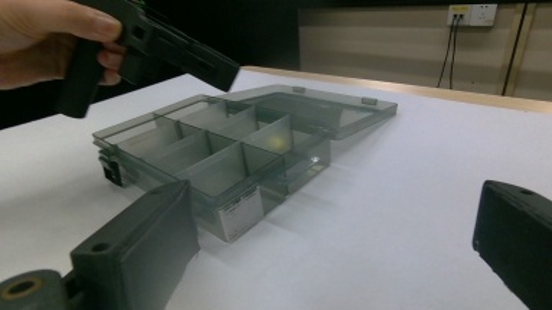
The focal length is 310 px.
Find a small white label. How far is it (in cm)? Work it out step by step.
Pixel: (241, 214)
Edge pixels: (222, 227), (262, 200)
Apparent size = √((262 − 222)² + (227 − 200)²) = 48 px
Real size ≈ 3.4 cm
Distance from the camera = focal length × real size / apparent size = 310 × 3.4 / 48 = 22.0 cm
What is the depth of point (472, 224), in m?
0.214
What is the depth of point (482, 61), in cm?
131.0
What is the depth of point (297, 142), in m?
0.309
